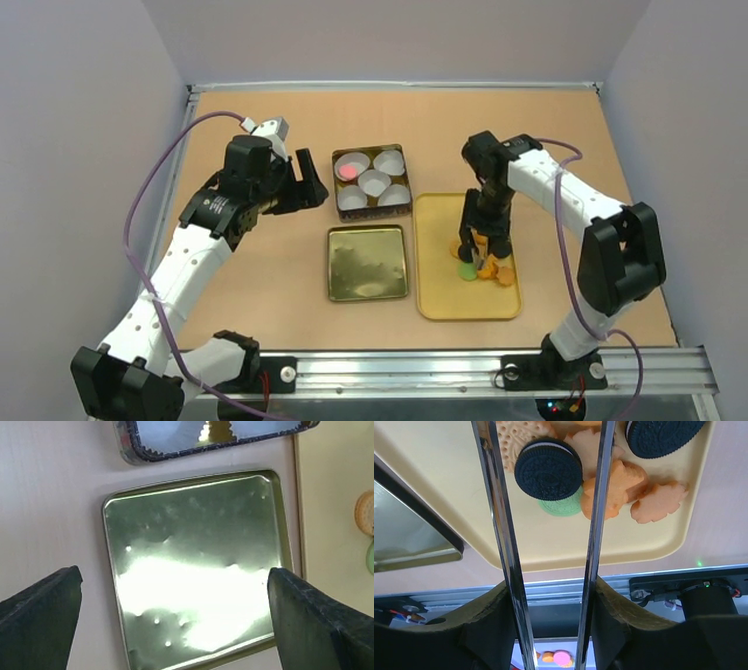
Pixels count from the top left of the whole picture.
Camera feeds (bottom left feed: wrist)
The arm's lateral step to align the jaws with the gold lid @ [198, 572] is 15 mm right.
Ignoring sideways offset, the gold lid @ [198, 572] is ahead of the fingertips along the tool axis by 125 mm.
